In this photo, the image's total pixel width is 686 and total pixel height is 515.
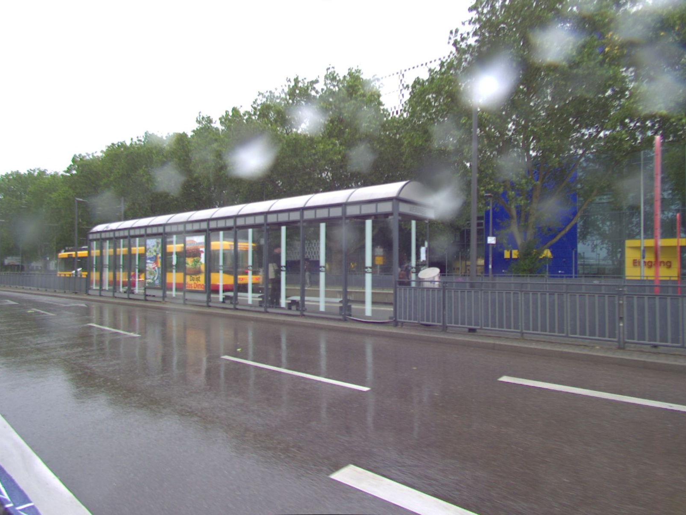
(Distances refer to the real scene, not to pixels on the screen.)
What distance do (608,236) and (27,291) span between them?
180ft

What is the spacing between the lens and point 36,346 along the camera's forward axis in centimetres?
784

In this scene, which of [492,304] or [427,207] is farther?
[427,207]

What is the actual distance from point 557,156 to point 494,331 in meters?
25.1

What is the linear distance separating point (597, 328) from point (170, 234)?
43.7 feet

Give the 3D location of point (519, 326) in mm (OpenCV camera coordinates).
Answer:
(3018, 1144, 7420)

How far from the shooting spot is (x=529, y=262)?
98.0 feet

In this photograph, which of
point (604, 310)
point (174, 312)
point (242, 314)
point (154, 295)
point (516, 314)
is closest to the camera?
point (604, 310)

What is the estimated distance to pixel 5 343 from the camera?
819 centimetres

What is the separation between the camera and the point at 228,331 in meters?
12.2

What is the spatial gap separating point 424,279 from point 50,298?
773 inches

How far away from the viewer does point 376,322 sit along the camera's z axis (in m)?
9.31

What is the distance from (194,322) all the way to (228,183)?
91.6 ft

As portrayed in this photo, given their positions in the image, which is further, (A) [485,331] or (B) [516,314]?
(A) [485,331]

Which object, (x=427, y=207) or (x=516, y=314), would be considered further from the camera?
(x=427, y=207)

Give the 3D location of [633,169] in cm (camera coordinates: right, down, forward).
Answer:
(1989, -588, 3003)

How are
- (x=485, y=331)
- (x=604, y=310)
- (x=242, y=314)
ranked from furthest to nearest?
(x=242, y=314), (x=485, y=331), (x=604, y=310)

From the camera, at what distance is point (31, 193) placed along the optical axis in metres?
76.9

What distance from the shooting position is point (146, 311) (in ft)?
46.2

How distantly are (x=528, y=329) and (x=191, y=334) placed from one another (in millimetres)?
10426

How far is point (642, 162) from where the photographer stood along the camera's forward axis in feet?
84.4

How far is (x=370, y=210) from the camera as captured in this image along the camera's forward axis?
944 cm

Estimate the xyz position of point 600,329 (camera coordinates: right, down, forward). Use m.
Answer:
(3.93, 1.07, 6.69)
